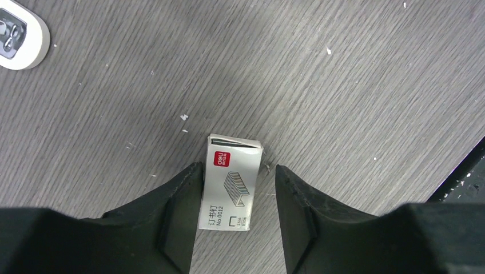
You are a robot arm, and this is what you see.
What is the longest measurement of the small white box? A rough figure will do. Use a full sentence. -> The length of the small white box is about 6 centimetres.
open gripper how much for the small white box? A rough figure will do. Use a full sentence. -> The small white box measures 3 centimetres across.
